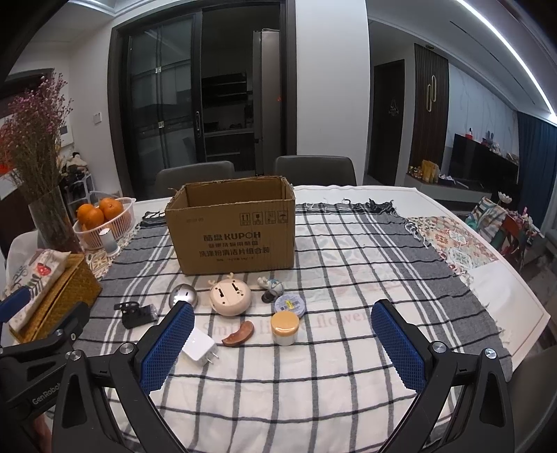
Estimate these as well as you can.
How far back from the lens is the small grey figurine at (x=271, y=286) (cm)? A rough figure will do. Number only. 37
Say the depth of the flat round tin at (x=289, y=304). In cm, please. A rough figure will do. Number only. 34
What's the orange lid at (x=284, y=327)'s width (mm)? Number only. 39
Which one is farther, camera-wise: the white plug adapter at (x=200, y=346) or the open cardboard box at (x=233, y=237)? open cardboard box
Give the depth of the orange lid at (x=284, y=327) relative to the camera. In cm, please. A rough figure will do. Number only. 27
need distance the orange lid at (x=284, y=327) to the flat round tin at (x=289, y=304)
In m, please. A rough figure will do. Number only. 0.06
